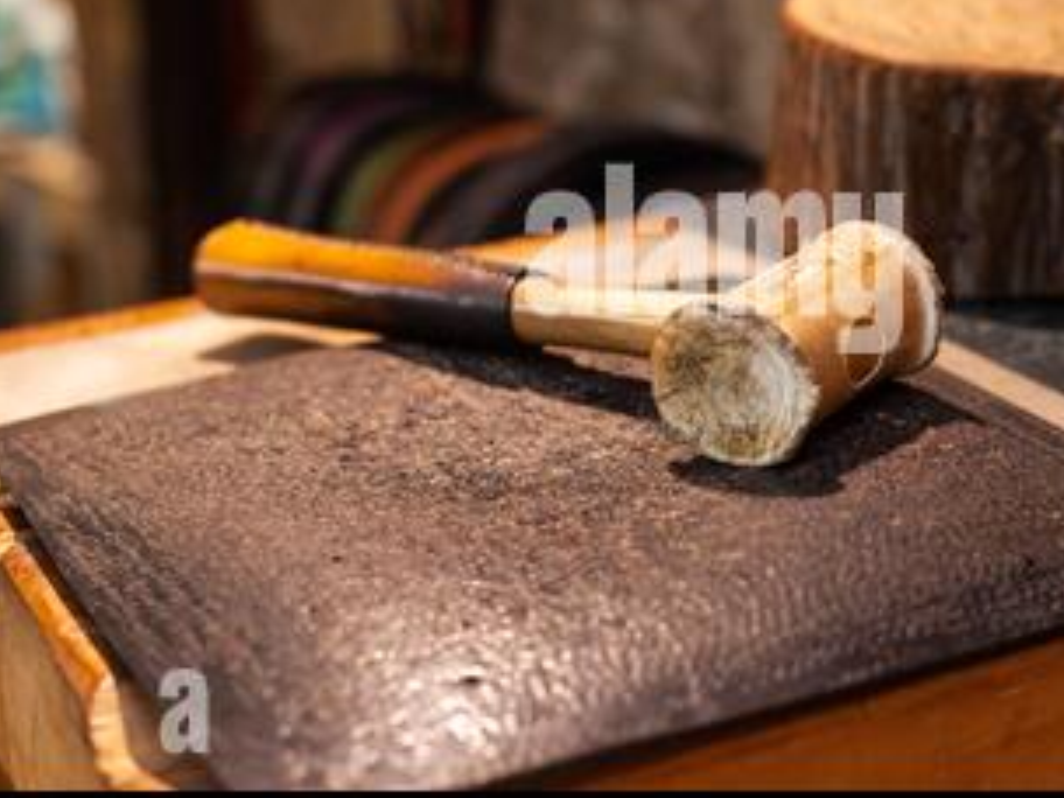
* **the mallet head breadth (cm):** 5.0
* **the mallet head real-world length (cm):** 10.1
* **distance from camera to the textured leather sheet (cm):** 109.0
